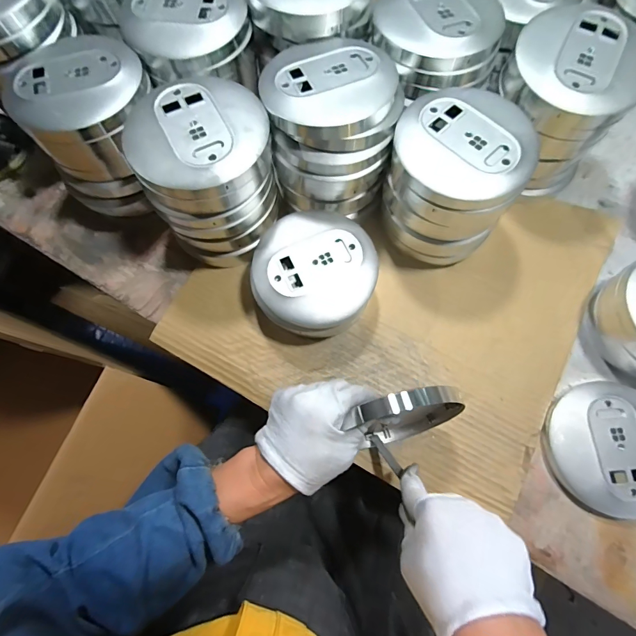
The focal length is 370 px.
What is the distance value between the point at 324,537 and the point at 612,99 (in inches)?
21.89

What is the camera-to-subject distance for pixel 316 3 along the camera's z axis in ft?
1.206

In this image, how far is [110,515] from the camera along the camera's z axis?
297 mm

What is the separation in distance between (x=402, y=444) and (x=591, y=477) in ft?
0.619

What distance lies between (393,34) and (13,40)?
0.406 m

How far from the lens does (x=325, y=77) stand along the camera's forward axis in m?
0.354

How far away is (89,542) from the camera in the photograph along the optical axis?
0.924 ft

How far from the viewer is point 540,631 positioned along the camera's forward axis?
0.741ft

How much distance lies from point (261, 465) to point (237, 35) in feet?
1.433

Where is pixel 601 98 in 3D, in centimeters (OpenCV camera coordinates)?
(27.7, -21.4, 35.8)

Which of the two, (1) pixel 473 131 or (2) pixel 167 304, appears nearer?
(1) pixel 473 131

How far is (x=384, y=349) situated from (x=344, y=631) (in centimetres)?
27.9

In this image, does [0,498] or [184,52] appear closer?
[184,52]

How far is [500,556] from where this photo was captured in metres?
0.243

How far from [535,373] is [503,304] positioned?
0.088 metres

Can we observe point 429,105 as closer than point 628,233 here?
Yes

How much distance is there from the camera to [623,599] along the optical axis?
1.187 feet

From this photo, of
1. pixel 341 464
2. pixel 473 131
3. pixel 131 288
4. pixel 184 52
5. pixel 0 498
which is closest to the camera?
pixel 341 464

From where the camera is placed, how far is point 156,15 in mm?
380

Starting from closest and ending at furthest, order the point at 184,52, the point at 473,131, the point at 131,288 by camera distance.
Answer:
the point at 473,131, the point at 184,52, the point at 131,288

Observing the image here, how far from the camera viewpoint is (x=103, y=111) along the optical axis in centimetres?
36.2

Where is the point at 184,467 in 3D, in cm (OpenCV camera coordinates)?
(-10.8, 12.1, 29.8)

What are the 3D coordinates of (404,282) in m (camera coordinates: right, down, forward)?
(0.108, -0.044, 0.458)
